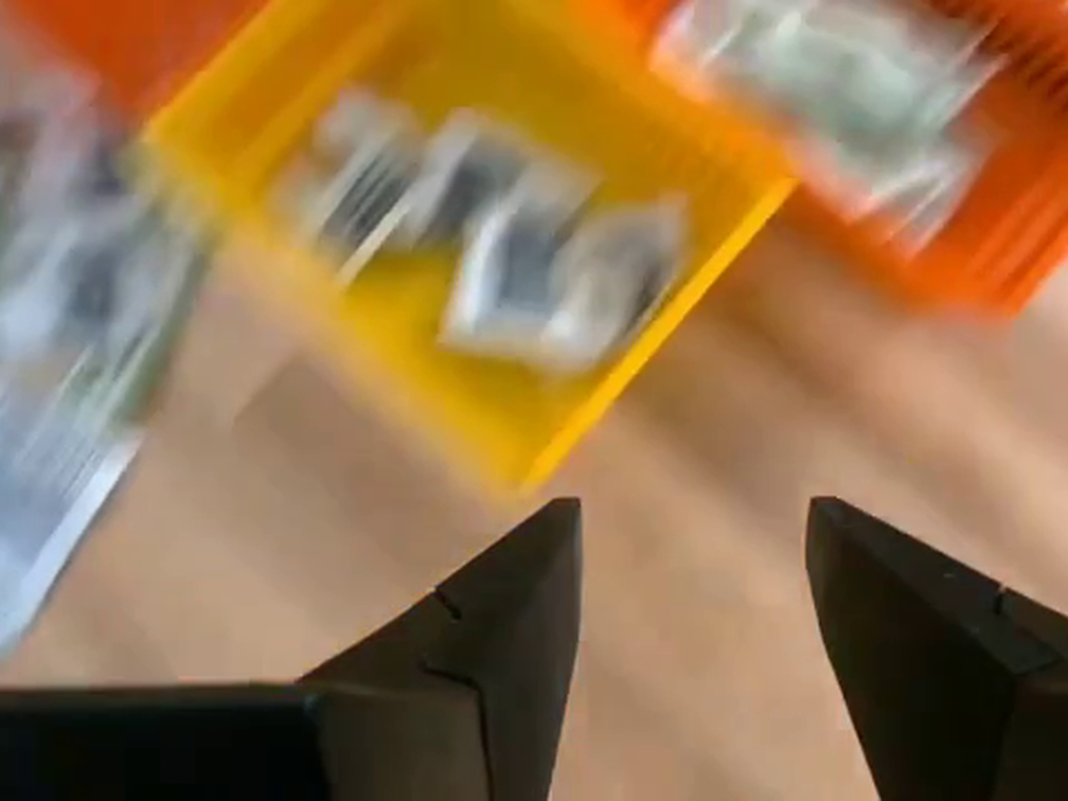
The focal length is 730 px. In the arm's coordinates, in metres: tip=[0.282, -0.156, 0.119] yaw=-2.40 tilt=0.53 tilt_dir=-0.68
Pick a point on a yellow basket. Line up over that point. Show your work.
Yellow basket: pixel (448, 54)
Spot straight below the gripper: (700, 522)
Gap right in the image ≈ -0.087 m
Gap up in the image ≈ 0.164 m
Image right, in the arm's axes = (cos(yaw), sin(yaw)) = (cos(-2.40), sin(-2.40)) = (-0.737, -0.675)
Image up, in the arm's axes = (-sin(yaw), cos(yaw)) = (0.675, -0.737)
Move = gap right × image right + gap up × image up = -0.087 × (-0.737, -0.675) + 0.164 × (0.675, -0.737) = (0.175, -0.062) m
Target = tip + move = (0.282, -0.156) + (0.175, -0.062) = (0.457, -0.218) m
Length of the move = √(0.175² + (-0.062)²) = 0.186 m
Lined up before the move (within 0.02 m)? 0.186 ≥ 0.02, so no
